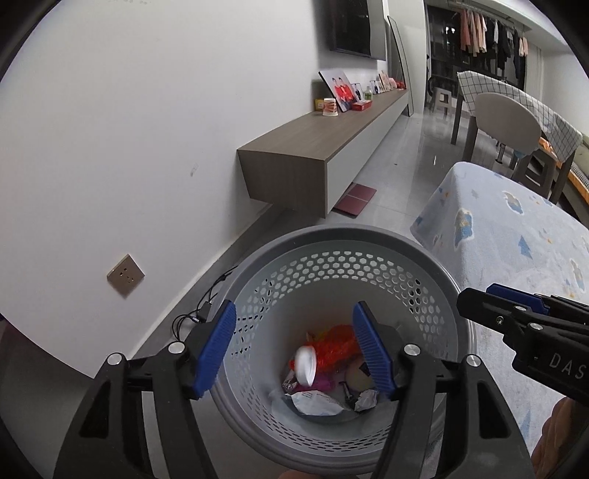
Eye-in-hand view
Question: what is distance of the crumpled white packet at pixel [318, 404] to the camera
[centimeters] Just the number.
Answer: 29.6

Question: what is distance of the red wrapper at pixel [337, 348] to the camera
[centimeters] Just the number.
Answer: 32.2

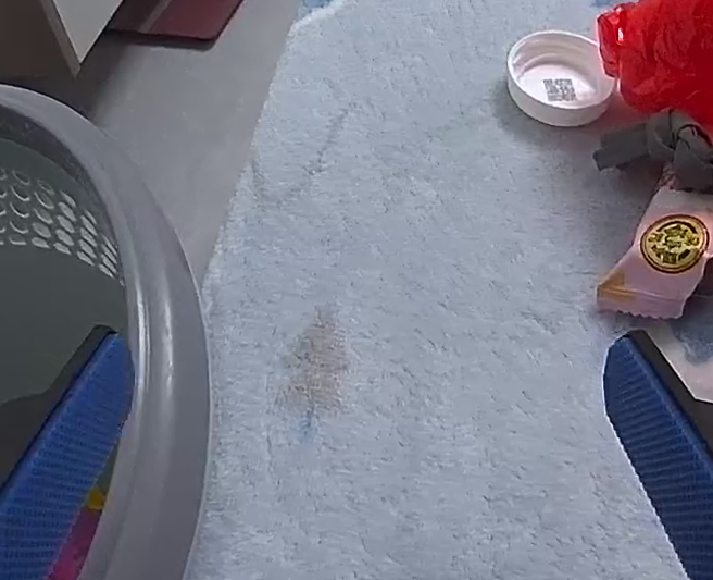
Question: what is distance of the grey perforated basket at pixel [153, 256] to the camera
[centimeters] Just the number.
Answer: 17.8

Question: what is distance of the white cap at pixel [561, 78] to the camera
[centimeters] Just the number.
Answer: 22.8

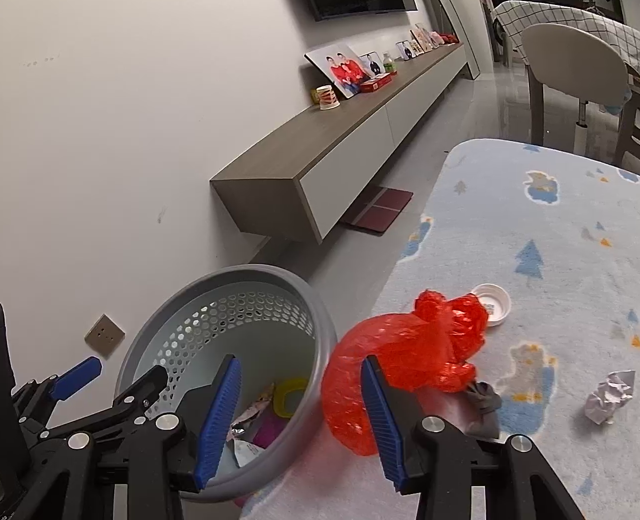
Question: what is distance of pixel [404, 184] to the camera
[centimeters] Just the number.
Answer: 121.1

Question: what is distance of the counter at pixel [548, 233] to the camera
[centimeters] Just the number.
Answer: 28.4

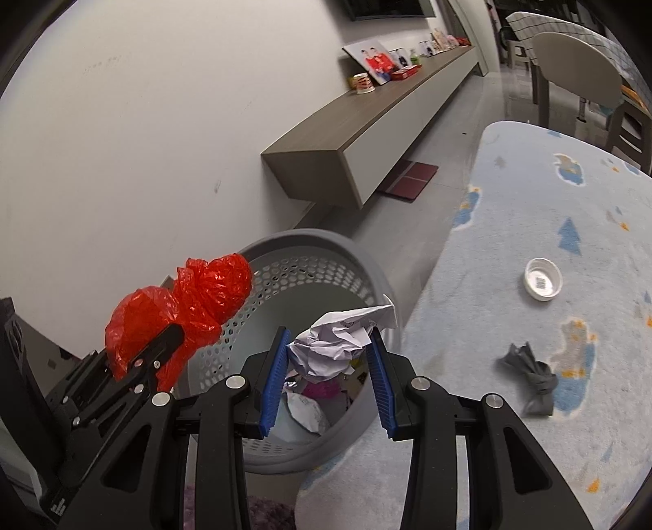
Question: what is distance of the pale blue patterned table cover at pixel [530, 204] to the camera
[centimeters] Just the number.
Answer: 21.2

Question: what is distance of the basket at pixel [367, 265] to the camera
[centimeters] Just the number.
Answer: 22.3

